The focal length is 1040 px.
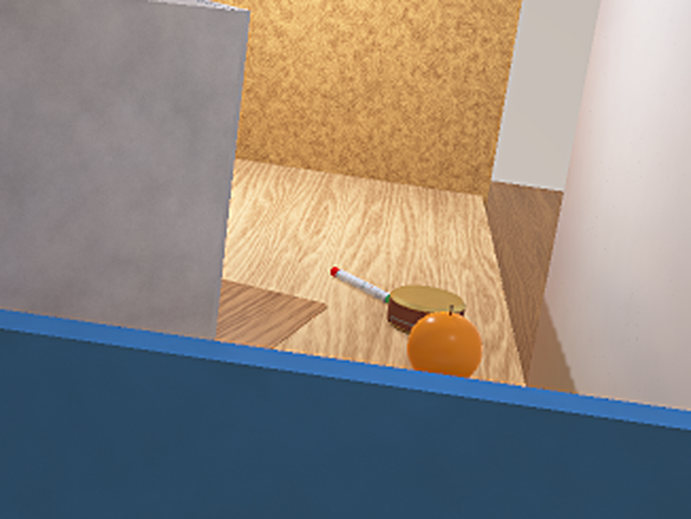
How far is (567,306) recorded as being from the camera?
169.9 cm

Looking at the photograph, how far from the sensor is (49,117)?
0.756m

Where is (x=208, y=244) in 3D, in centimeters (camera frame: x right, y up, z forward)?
(-11.2, 1.2, 86.5)

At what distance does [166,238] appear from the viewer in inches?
33.08

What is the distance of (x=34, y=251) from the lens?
78.0 centimetres

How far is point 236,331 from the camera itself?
1.063 m

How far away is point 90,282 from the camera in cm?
81.4

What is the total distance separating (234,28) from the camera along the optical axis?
0.819 meters

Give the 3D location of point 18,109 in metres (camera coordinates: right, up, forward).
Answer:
(-0.227, 0.105, 0.741)

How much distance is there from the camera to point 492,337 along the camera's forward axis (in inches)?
45.24

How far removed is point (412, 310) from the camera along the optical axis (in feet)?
3.650

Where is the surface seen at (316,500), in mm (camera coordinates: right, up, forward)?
(-11, -97, 418)
